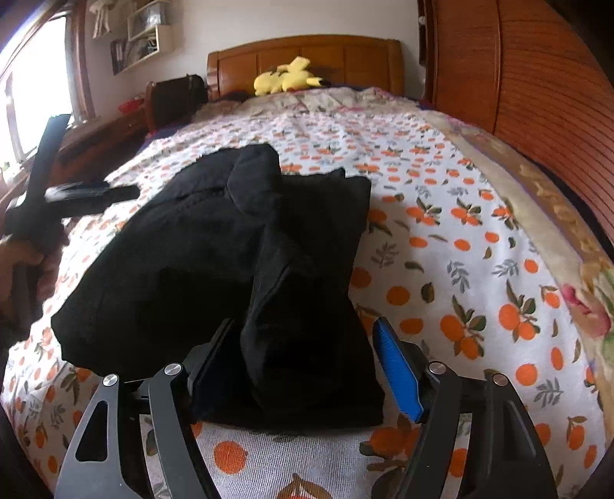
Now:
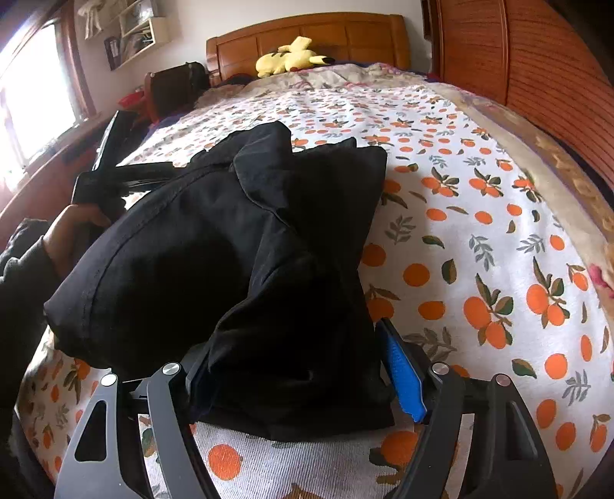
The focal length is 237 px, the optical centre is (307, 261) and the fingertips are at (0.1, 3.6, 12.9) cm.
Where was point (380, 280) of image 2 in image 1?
[366, 300]
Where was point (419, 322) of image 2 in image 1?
[400, 336]
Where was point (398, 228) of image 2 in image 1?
[383, 254]
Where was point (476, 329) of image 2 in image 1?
[452, 342]
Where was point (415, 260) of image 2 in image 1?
[397, 283]
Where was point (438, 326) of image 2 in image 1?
[417, 339]
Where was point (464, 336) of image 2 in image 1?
[440, 348]
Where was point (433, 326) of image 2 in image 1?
[412, 339]
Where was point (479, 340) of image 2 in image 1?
[455, 352]
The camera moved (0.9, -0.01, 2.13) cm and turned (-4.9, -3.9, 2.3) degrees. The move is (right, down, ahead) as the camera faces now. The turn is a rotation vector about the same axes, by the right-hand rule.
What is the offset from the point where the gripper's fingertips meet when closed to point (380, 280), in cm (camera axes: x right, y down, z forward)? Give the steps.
In image 1: (366, 300)
Lens distortion: small
With the camera's turn undone = (366, 300) rotated by (4.9, 3.9, -2.3) degrees = (384, 277)
Disparity in x = 384 − 380 = 4 px, too small to triangulate
Depth by eye ≈ 16.7 cm
Right of the camera ≈ 5.4 cm
Down from the camera ≈ 1.4 cm
From the fingertips = (right, down, depth) − fingertips = (5.4, 1.4, 16.7) − (0.1, 3.6, 12.9) = (5.3, -2.2, 3.8) cm
Would the fingertips close on that exact spot? no
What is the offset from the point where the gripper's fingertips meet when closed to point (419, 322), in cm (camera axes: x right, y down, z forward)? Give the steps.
In image 1: (400, 336)
Lens distortion: too large to triangulate
Depth by eye ≈ 13.5 cm
Right of the camera ≈ 7.1 cm
Down from the camera ≈ 3.9 cm
From the fingertips = (right, down, depth) − fingertips = (7.1, 3.9, 13.5) − (0.1, 3.6, 12.9) = (7.0, 0.3, 0.6) cm
Would the fingertips close on that exact spot? no
